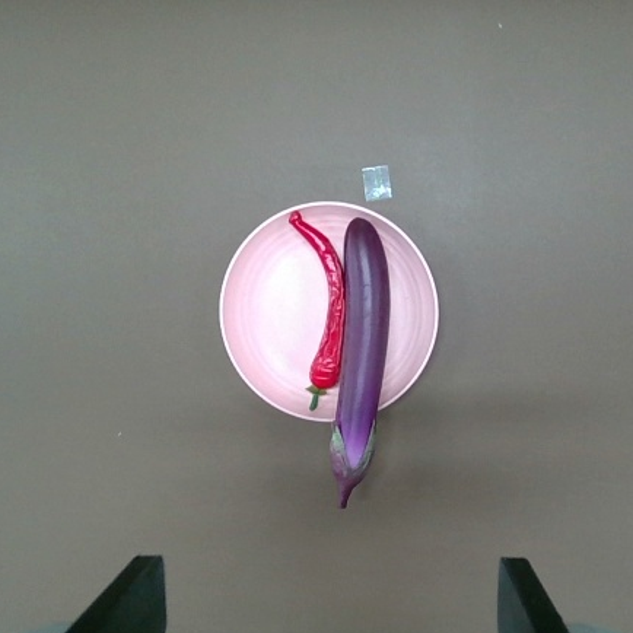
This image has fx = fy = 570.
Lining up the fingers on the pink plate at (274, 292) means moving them 7.7 centimetres left and 8.9 centimetres up.
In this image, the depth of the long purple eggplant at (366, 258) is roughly 46.9 centimetres.
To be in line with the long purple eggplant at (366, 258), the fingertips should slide 0.8 centimetres right.
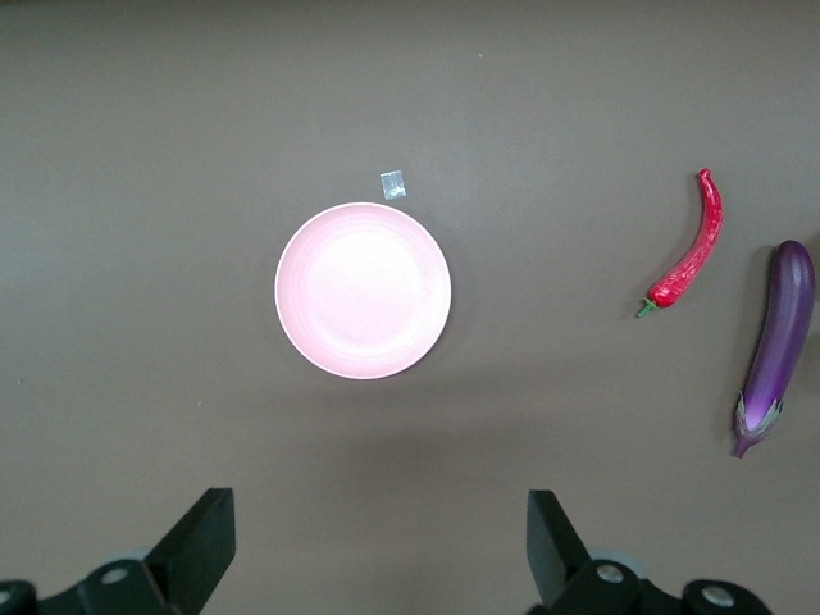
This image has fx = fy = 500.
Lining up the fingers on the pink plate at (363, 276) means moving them 4.8 centimetres left and 6.9 centimetres up.
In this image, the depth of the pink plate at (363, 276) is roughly 56.6 centimetres.
